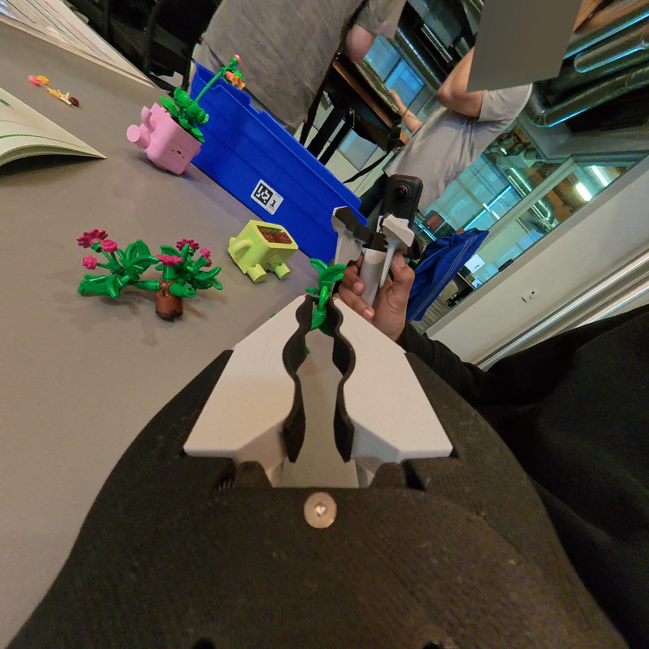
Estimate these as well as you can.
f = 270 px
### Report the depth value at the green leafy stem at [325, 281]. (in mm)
It's roughly 147 mm from the lens.

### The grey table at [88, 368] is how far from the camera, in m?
Roughly 0.131 m from the viewpoint.

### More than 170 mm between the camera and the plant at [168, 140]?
yes

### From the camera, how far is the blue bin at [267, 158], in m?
Looks like 0.366 m.

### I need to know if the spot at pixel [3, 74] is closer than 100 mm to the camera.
no

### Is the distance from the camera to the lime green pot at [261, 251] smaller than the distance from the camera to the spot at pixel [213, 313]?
no

